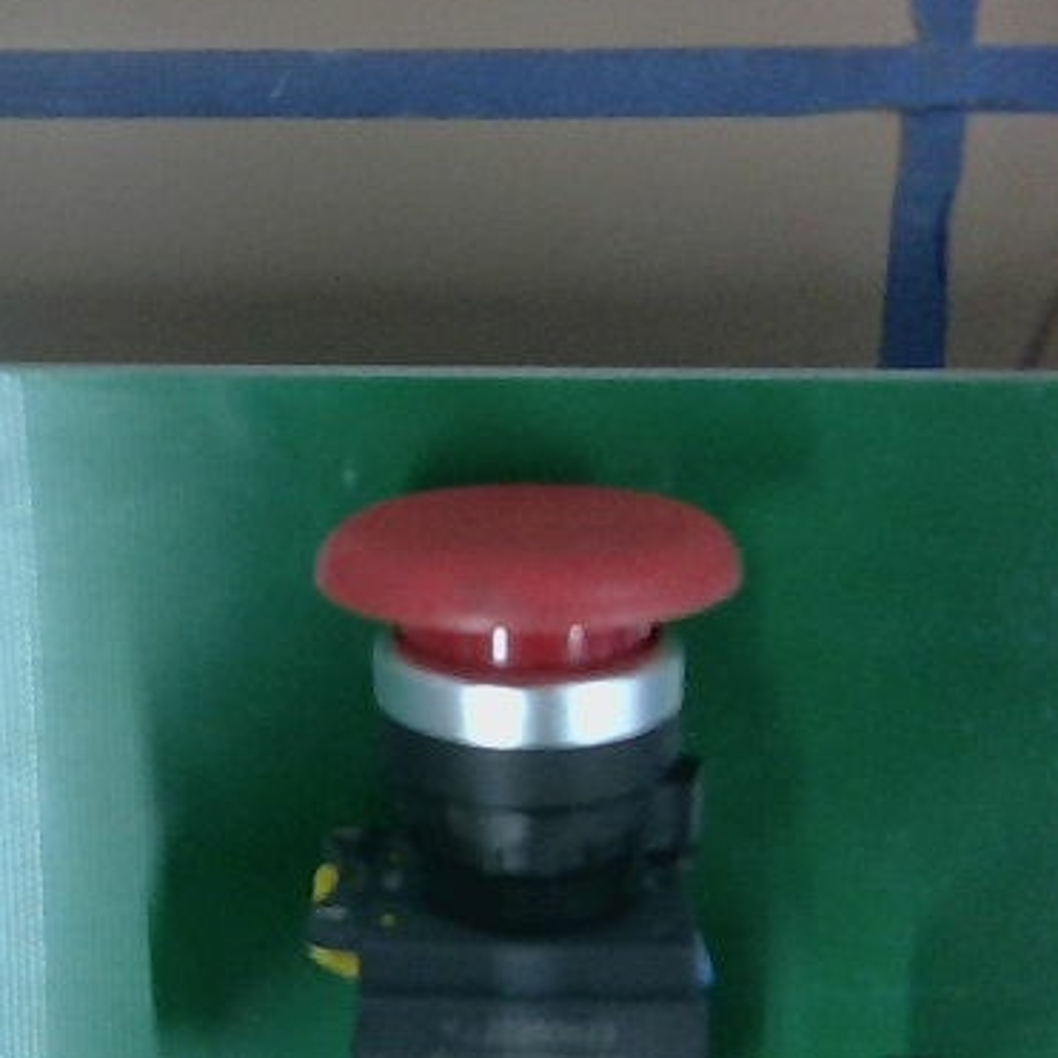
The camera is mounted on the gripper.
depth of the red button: 12 cm.
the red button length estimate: 4 cm.
